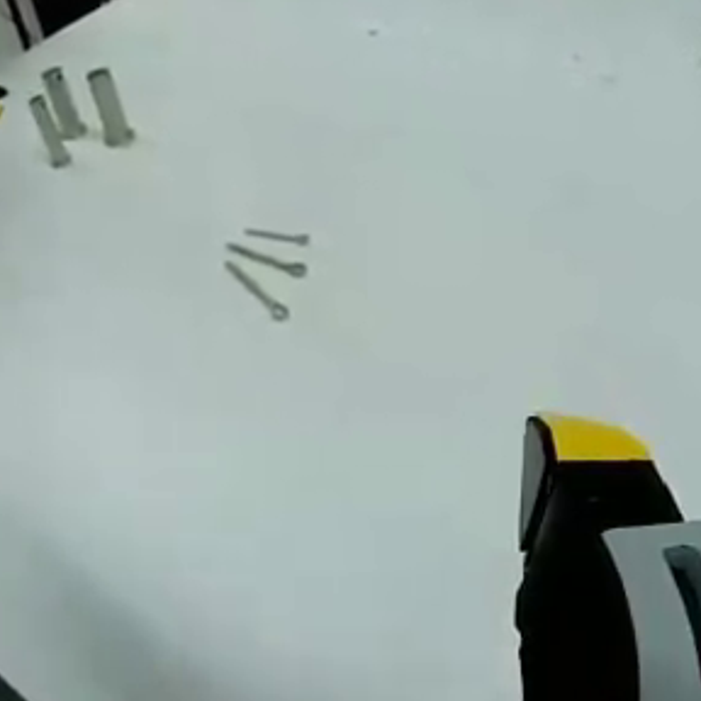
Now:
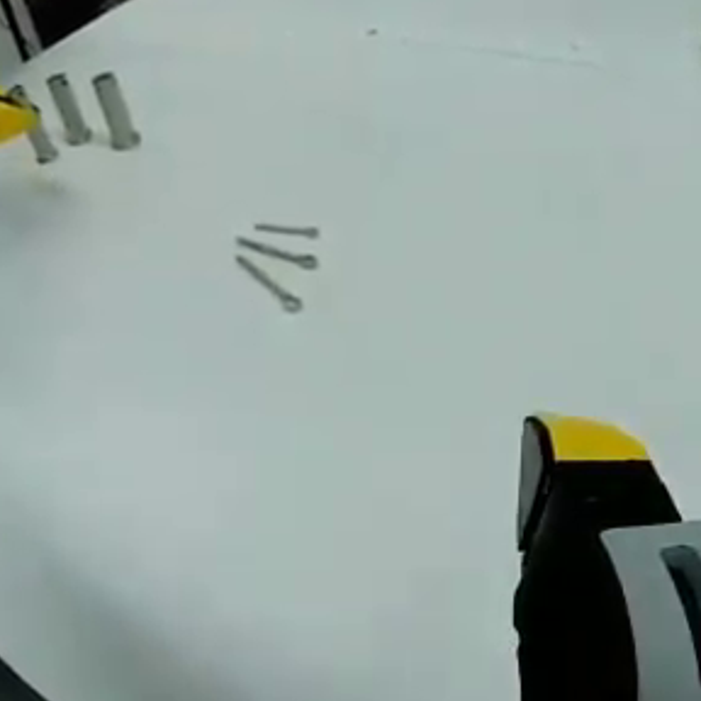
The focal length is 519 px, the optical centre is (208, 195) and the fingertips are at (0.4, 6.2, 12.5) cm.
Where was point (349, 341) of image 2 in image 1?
[338, 352]
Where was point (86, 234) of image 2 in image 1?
[78, 231]
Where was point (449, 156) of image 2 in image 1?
[446, 164]
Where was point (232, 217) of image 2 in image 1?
[224, 219]
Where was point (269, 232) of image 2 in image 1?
[259, 238]
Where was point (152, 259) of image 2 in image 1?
[141, 260]
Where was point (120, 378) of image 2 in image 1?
[106, 382]
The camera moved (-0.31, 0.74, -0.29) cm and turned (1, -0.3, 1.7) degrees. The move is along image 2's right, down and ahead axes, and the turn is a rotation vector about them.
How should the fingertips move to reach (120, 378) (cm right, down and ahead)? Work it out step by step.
Match in image 1: (106, 382)
Lens distortion: too large to triangulate
Depth by eye ≈ 24.7 cm
Right of the camera ≈ -4.4 cm
Down from the camera ≈ 9.2 cm
Offset = (right, down, depth) − fingertips = (-4.4, 9.2, 24.7) − (0.4, 6.2, 12.5) = (-4.8, 3.0, 12.2) cm
Between the fingers? no
